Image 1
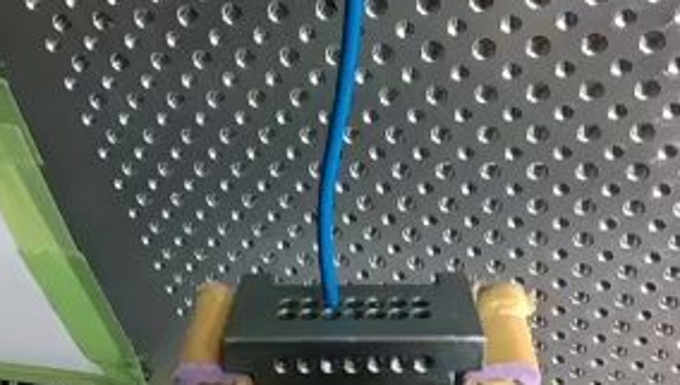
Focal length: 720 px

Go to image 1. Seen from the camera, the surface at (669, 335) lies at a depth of 36.0 cm.
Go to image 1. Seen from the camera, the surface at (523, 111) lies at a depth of 29.4 cm.
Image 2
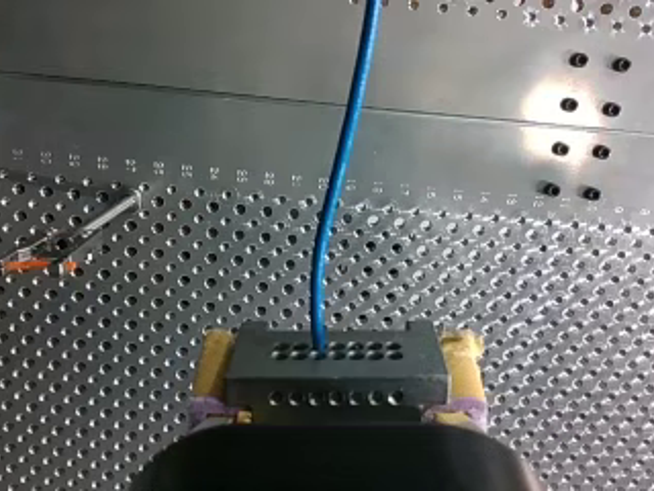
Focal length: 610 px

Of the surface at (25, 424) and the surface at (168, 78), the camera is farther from the surface at (25, 424).
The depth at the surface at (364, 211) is 45.8 cm.
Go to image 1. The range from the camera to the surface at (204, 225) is 38.3 cm.
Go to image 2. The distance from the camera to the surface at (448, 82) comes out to 43.2 cm.
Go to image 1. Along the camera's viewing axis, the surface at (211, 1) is 29.3 cm out.
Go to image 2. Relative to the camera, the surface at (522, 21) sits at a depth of 42.1 cm.
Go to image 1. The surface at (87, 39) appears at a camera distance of 32.1 cm.
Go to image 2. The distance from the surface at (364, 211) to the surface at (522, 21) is 16.7 cm.
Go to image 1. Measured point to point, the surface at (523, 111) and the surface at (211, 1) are 13.4 cm apart.
